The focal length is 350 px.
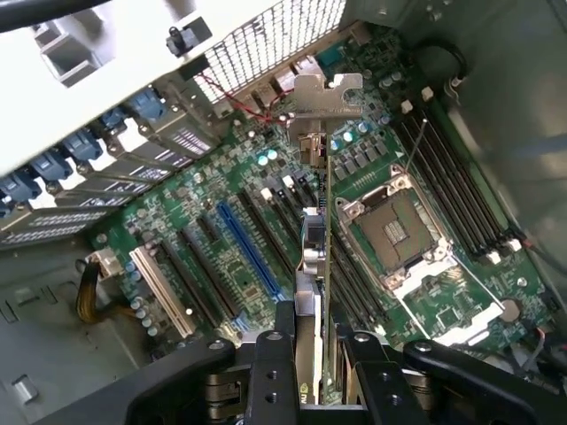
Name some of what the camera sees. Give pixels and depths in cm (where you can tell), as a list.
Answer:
- gpu (328, 257)
- motherboard (213, 204): 30.2 cm
- processor socket (398, 232): 30.1 cm

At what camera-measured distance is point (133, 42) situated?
1.011 ft

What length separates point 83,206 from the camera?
0.788 feet

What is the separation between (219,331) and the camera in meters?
0.304

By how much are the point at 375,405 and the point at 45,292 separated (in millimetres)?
244

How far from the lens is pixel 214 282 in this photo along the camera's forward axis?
296 millimetres

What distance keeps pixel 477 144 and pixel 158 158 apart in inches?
9.93

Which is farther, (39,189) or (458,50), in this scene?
(458,50)

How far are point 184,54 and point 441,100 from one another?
233 mm

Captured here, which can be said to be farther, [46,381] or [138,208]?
[138,208]

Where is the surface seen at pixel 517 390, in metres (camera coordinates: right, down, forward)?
(0.055, 0.041, 0.081)

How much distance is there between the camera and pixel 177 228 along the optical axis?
0.995 feet

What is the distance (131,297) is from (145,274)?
0.110ft

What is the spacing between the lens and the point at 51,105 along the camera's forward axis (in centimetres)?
14.7

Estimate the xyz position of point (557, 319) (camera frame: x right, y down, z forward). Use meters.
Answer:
(0.245, 0.092, 0.308)

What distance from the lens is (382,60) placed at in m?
0.297

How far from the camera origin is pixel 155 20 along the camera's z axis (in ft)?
1.010

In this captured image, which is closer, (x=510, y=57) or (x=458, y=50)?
(x=510, y=57)
